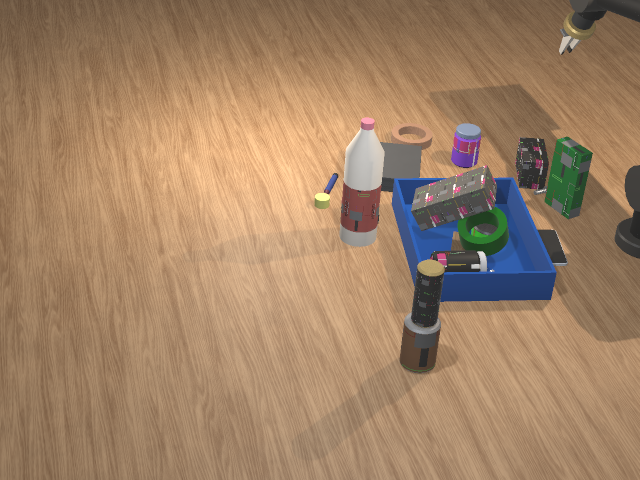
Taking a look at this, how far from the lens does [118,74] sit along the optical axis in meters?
3.324

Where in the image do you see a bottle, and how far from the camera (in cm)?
[362, 187], 256.1 cm

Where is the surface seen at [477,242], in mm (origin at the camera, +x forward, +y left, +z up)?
(2558, -357, -6)

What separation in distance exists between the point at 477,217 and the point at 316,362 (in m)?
0.579

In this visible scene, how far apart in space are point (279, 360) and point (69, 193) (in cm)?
80.0

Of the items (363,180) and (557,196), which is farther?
(557,196)

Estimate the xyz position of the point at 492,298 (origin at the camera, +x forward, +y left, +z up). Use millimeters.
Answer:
(2503, -382, -130)

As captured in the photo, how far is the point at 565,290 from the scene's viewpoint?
100.52 inches

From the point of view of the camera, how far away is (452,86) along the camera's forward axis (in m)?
3.375

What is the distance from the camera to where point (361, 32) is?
3.664m

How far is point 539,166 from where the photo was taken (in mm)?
2872

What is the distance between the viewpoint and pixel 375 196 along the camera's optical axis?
258.8 cm

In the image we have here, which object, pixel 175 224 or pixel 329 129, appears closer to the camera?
pixel 175 224

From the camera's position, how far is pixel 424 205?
260.2cm

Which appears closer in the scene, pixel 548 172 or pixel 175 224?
pixel 175 224

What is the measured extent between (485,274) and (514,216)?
1.174 ft

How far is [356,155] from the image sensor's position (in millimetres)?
2525

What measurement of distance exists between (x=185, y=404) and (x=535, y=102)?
161.6 cm
